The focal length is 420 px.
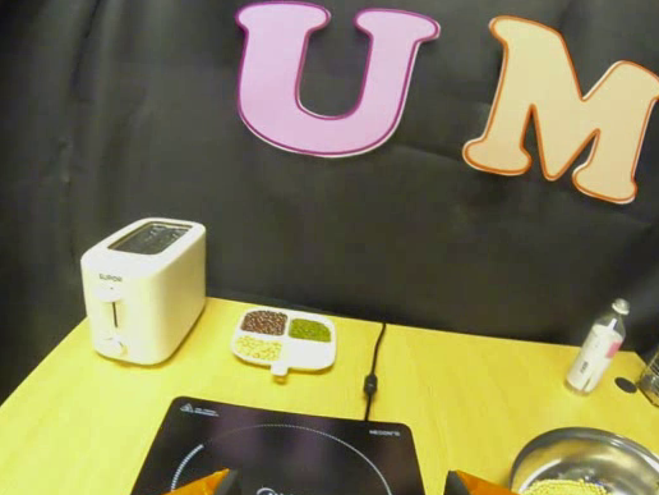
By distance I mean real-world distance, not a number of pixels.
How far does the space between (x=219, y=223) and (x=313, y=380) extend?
352 millimetres

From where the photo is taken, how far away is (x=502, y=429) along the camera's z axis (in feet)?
1.51

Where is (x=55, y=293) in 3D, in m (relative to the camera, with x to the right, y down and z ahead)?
(-0.578, 0.088, 0.716)

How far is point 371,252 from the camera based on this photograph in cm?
68.9

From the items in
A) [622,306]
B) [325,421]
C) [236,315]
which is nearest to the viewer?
[325,421]

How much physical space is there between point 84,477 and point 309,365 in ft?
1.12

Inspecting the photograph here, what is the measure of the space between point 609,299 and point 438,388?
435 mm

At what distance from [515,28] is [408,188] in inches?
14.13

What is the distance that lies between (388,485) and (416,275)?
0.44 metres

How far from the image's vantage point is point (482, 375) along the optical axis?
23.20 inches

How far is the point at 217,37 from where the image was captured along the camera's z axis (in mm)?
588

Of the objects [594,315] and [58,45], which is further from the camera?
[594,315]

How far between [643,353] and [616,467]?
0.52 metres

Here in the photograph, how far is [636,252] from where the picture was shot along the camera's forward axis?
2.044 feet

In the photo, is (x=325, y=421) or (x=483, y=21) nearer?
(x=325, y=421)

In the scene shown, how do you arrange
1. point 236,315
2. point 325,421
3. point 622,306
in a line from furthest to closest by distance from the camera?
point 236,315 > point 622,306 > point 325,421

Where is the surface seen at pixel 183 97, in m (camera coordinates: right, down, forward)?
(-0.248, -0.296, 0.626)

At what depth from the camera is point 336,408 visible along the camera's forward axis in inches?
18.55

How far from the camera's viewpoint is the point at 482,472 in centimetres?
38.1

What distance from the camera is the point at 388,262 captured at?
2.273 feet

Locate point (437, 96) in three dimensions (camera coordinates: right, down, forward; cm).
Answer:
(16.3, -27.1, 58.3)

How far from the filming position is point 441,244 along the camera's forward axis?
2.201 ft

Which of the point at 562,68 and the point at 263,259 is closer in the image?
the point at 562,68
